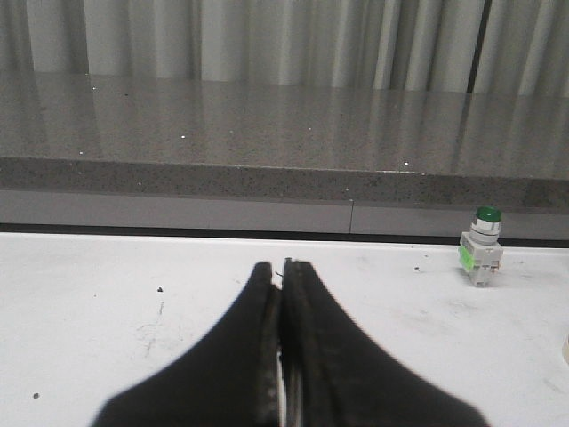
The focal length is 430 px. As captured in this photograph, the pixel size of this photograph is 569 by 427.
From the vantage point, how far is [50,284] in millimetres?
436

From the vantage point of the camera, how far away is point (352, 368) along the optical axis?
0.227 feet

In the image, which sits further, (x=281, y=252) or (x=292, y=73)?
(x=292, y=73)

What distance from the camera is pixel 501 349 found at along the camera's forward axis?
0.380 metres

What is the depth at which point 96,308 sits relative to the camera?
1.327ft

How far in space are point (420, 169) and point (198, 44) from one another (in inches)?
30.58

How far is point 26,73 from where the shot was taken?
1.054 metres

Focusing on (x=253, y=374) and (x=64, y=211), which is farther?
(x=64, y=211)

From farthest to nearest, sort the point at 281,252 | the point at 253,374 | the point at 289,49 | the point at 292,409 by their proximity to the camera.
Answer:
the point at 289,49, the point at 281,252, the point at 292,409, the point at 253,374

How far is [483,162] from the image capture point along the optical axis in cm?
55.9

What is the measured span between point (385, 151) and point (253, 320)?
1.723 feet

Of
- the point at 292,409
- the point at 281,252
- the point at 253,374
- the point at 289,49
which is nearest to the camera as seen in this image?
the point at 253,374

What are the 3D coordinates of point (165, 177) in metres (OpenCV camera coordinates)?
(-0.139, -0.019, 0.508)

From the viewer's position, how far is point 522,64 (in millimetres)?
1104

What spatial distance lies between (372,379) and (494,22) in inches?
46.76

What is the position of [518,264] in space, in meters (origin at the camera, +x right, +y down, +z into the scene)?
(0.274, 0.083, 0.515)

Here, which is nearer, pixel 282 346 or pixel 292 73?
pixel 282 346

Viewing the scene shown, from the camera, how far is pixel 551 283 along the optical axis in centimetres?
47.9

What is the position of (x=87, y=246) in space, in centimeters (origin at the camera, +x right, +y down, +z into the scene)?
(-22.8, 6.1, 50.5)

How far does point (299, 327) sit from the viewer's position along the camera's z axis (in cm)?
8.7

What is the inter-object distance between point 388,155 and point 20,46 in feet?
3.234

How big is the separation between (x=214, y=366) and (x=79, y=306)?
38.9 centimetres

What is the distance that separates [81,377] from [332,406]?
1.080 feet
